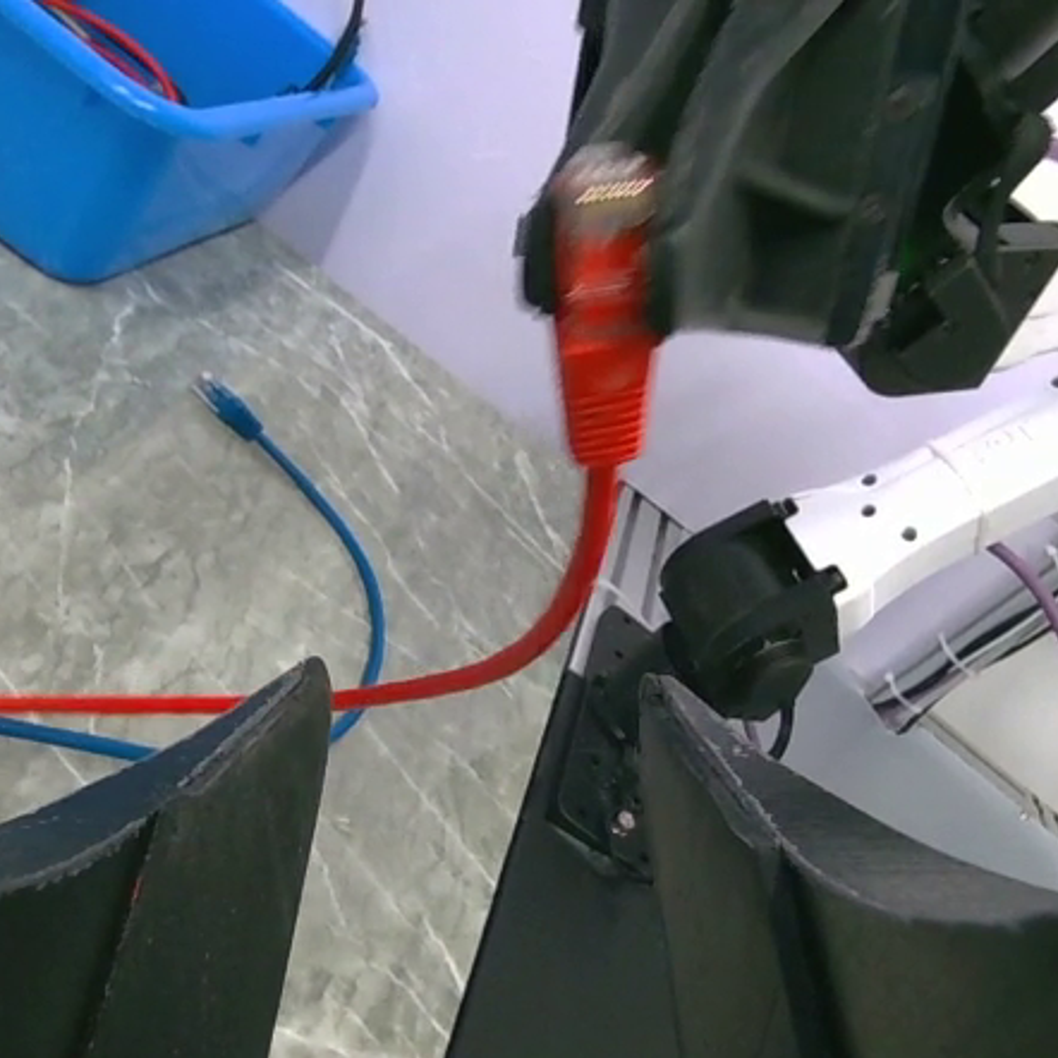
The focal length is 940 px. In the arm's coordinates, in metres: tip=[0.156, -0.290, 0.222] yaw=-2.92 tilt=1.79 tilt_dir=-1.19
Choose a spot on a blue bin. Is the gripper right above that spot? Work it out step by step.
Blue bin: at (94, 173)
Going straight down, the gripper lands: below the image
Error right in the image: about -0.172 m
Error up in the image: about 0.372 m
Image right, in the arm's axes = (cos(yaw), sin(yaw)) = (cos(-2.92), sin(-2.92)) = (-0.976, -0.220)
Image up, in the arm's axes = (-sin(yaw), cos(yaw)) = (0.220, -0.976)
Move = error right * image right + error up * image up = -0.172 * (-0.976, -0.220) + 0.372 * (0.220, -0.976) = (0.250, -0.325) m
Goal = tip + move = (0.156, -0.290) + (0.250, -0.325) = (0.406, -0.615) m
Length of the move = sqrt(0.250^2 + (-0.325)^2) = 0.410 m
Lined up (within 0.02 m)? 0.410 >= 0.02, so no
